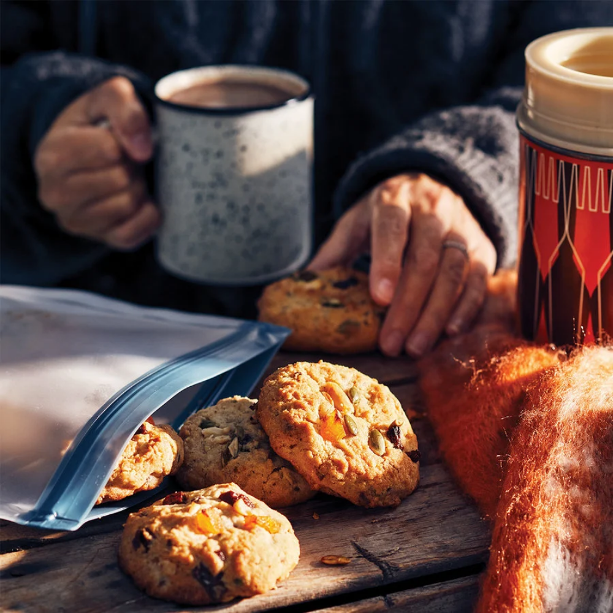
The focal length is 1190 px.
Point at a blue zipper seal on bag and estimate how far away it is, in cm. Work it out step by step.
Pixel: (144, 403)
Edge pixels: (19, 522), (275, 325)
Apparent size = sqrt((275 - 19)**2 + (522 - 325)**2) = 323 px
Real size ~ 13.5 cm
Depth = focal length * real size / apparent size = 1190 * 13.5 / 323 = 49.7 cm
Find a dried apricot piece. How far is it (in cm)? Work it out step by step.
Pixel: (262, 523)
Edge pixels: (244, 520), (280, 526)
Apparent size = sqrt((280 - 244)**2 + (526 - 520)**2) = 36 px
Real size ~ 1.4 cm
Depth = focal length * real size / apparent size = 1190 * 1.4 / 36 = 46.3 cm
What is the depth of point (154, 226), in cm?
70.5
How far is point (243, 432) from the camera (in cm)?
50.4
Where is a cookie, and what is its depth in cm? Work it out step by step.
Pixel: (207, 547)
Edge pixels: (119, 549), (298, 543)
Apparent size = sqrt((298 - 119)**2 + (549 - 543)**2) = 179 px
Real size ~ 6.8 cm
Depth = focal length * real size / apparent size = 1190 * 6.8 / 179 = 45.2 cm
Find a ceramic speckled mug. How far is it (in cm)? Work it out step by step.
Pixel: (234, 178)
Edge pixels: (232, 284), (234, 65)
Apparent size = sqrt((234 - 232)**2 + (284 - 65)**2) = 219 px
Real size ~ 12.2 cm
Depth = focal length * real size / apparent size = 1190 * 12.2 / 219 = 66.3 cm
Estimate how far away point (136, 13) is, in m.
0.828
